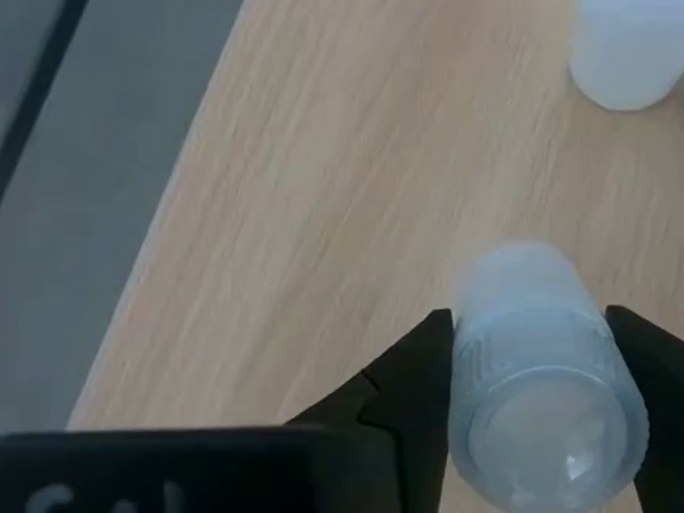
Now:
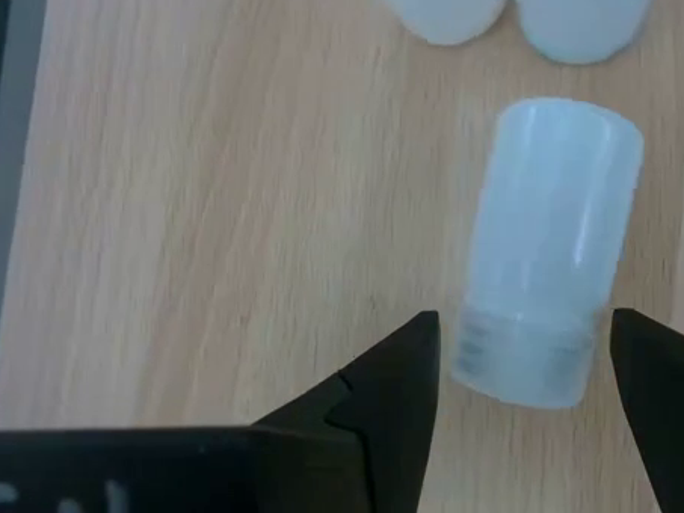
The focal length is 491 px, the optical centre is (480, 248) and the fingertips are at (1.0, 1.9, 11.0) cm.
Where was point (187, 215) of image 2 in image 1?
[332, 207]
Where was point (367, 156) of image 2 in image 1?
[517, 189]
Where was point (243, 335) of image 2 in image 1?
[362, 331]
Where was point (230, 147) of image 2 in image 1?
[387, 154]
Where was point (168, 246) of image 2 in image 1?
[307, 232]
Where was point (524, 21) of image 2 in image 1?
out of view
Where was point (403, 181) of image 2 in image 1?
[547, 221]
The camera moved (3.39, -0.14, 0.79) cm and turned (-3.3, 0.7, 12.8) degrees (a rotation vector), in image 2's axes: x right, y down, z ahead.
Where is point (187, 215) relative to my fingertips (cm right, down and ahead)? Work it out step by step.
Same point in image 1: (332, 207)
Lens distortion: small
Without the rotation = (332, 207) rotated by (3.3, -0.7, -12.8) degrees = (316, 213)
Shift in x = 316 - 187 = 129 px
Pixels from centre = 316 - 480 = -164 px
Depth = (focal length · move right - pixels from centre · move ahead) / shift = (491 · 3.39 - (-164) · 0.79) / 129 = (1664.49 - (-129.56)) / 129 = 1794.05 / 129 = 13.9 cm
Right of the camera = (x - centre x) · depth / focal length = (187 - 480) · 13.9 / 491 = -8.3 cm
Down from the camera = (y - centre y) · depth / focal length = (215 - 248) · 13.9 / 491 = -0.9 cm
Offset = (right, down, depth) - fingertips = (-8.3, -0.9, 13.9) - (1.0, 1.9, 11.0) = (-9.3, -2.8, 2.9) cm
Between the fingers? no
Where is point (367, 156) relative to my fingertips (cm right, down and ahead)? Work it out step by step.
Same point in image 1: (517, 189)
Lens distortion: small
Without the rotation = (517, 189) rotated by (3.3, -0.7, -12.8) degrees = (494, 154)
Shift in x = 494 - 367 = 127 px
Pixels from centre = 494 - 480 = 14 px
Depth = (focal length · move right - pixels from centre · move ahead) / shift = (491 · 3.39 - 14 · 0.79) / 127 = (1664.49 - 11.06) / 127 = 1653.43 / 127 = 13.0 cm
Right of the camera = (x - centre x) · depth / focal length = (367 - 480) · 13.0 / 491 = -3.0 cm
Down from the camera = (y - centre y) · depth / focal length = (156 - 248) · 13.0 / 491 = -2.4 cm
Offset = (right, down, depth) - fingertips = (-3.0, -2.4, 13.0) - (1.0, 1.9, 11.0) = (-4.0, -4.3, 2.0) cm
Between the fingers? no
